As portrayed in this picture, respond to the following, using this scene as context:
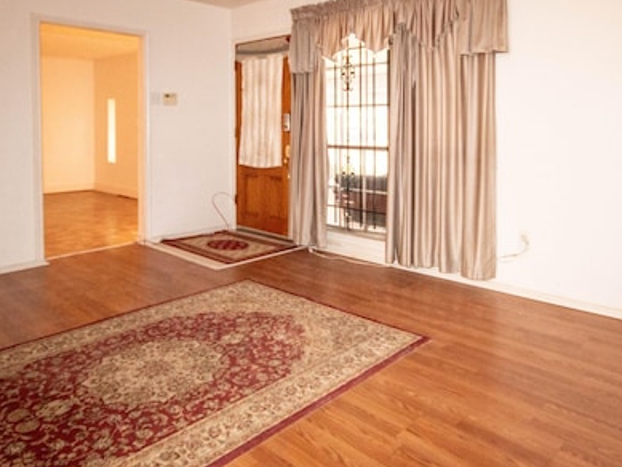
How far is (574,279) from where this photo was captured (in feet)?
12.0

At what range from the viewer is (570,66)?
3.46 m

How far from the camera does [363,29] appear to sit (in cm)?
450

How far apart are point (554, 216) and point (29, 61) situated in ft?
15.8

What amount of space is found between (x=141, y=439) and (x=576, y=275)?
10.1 ft

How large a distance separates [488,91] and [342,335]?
220 centimetres

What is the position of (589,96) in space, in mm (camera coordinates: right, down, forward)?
(1984, -974, 3394)

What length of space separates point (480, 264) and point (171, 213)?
368 centimetres

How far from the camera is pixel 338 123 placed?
17.4ft

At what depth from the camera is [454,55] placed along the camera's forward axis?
3.97m

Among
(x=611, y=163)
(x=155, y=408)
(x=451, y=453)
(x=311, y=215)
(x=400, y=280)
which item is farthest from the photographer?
(x=311, y=215)

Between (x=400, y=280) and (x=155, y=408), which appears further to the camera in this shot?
(x=400, y=280)

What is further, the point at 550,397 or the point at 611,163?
the point at 611,163

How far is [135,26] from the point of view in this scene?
5.39 metres

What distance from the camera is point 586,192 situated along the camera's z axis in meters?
3.51

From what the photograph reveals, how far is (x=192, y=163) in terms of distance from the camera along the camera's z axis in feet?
20.3

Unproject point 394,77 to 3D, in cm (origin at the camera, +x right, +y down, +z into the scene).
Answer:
(75, -140, 437)

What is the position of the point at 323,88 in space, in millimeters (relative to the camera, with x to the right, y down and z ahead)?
(140, -1491, 5058)

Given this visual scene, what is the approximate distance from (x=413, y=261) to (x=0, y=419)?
3.17 metres

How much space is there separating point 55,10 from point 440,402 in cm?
489

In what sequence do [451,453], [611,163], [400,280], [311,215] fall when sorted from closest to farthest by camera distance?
[451,453]
[611,163]
[400,280]
[311,215]

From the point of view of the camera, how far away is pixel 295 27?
5.18 meters

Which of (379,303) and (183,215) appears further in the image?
(183,215)
